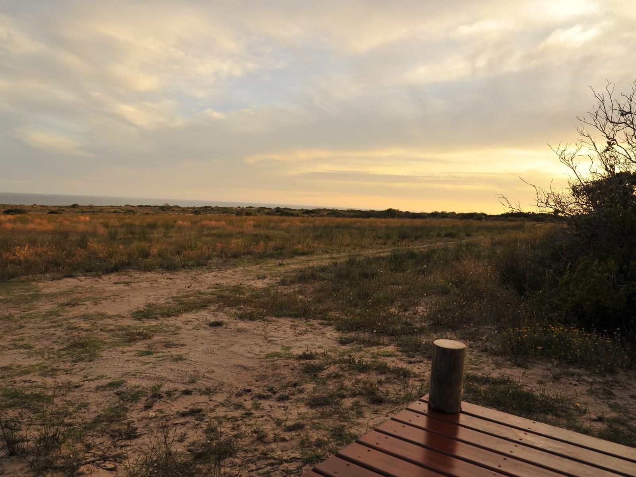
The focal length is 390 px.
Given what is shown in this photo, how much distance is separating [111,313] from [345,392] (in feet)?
18.3

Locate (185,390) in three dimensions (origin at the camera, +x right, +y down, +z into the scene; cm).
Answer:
(-158, 181, 462)

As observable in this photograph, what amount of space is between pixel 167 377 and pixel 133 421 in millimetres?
1046

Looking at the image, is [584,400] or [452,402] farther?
[584,400]

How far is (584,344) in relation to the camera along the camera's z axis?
5691 millimetres

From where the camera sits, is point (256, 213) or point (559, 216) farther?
point (256, 213)

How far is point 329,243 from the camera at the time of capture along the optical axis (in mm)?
19000

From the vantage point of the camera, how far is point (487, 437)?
8.63ft

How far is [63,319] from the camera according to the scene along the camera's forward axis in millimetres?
7391

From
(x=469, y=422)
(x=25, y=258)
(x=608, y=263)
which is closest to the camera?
(x=469, y=422)

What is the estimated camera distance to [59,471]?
123 inches

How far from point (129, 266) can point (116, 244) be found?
3.20m

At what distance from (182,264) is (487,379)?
34.7 ft

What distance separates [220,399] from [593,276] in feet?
19.9

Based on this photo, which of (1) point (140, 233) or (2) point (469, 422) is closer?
(2) point (469, 422)

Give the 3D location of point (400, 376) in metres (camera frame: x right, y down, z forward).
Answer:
(1.07, 1.78, 5.03)

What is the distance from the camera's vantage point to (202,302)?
8.72 meters

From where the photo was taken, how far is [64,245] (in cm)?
1426

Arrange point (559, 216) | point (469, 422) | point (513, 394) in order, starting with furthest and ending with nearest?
point (559, 216), point (513, 394), point (469, 422)

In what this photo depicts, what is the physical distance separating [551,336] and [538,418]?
2369mm

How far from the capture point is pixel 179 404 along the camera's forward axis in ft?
14.2

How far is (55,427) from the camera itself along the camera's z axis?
3.76 m

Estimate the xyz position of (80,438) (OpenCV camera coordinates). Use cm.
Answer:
(-219, 184, 358)
